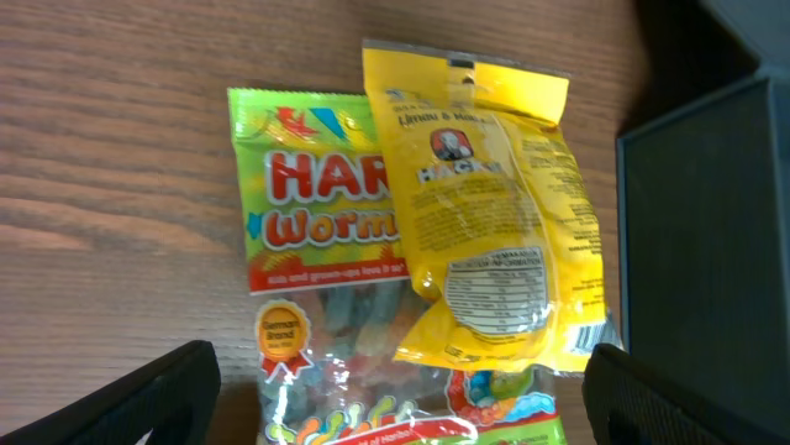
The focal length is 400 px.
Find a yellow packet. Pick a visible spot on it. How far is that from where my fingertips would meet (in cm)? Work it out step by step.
Where the fingertips would meet: at (395, 365), depth ≈ 9.5 cm
Yellow packet: at (498, 221), depth ≈ 15.0 cm
Forward = object depth - fingertip depth = 15.0 - 9.5 = 5.5 cm
Right of the fingertips ≈ 3.8 cm
Down from the fingertips ≈ -3.4 cm
Straight-line distance = √(forward² + right² + down²) = √(5.5² + 3.8² + (-3.4)²) = 7.5 cm
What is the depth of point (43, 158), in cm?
17.7
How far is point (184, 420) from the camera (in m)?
0.083
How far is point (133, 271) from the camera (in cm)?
17.9
